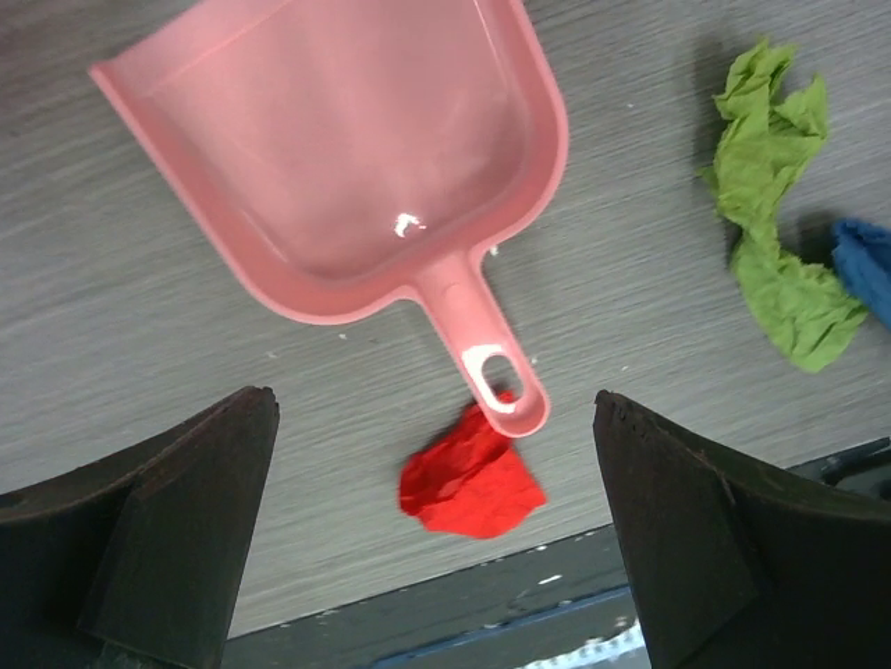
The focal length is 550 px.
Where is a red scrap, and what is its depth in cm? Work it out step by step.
Location: (469, 485)
Opposite edges: (424, 527), (513, 447)
Span in pixels = √((513 - 424)² + (527 - 447)²) = 120 px
True span ≈ 6.1 cm
Depth = focal length · true span / span in pixels = 550 · 6.1 / 120 = 28.0 cm
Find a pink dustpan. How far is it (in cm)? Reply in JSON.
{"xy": [348, 155], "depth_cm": 22.0}
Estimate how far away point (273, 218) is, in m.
0.226
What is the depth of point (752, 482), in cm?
8.6
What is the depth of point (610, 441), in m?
0.135
